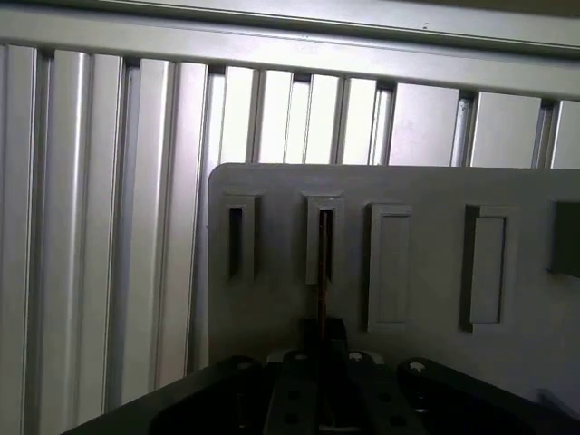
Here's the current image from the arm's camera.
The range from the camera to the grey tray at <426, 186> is 162 mm.
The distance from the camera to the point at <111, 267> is 172 mm.
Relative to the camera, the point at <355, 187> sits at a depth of 161 mm.
